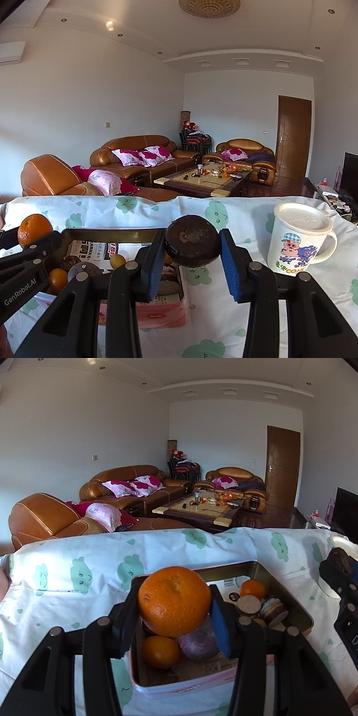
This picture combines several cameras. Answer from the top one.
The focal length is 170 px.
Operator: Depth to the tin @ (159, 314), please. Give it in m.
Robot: 0.124 m.
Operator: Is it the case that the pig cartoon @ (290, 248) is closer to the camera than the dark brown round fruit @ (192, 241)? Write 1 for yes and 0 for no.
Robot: 0
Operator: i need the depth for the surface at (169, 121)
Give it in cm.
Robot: 418.3 cm.
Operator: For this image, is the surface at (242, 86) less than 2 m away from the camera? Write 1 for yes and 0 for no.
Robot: 0
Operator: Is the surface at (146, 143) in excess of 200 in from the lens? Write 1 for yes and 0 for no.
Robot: 0
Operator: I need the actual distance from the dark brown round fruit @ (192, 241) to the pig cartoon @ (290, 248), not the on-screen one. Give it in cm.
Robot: 16.7 cm.
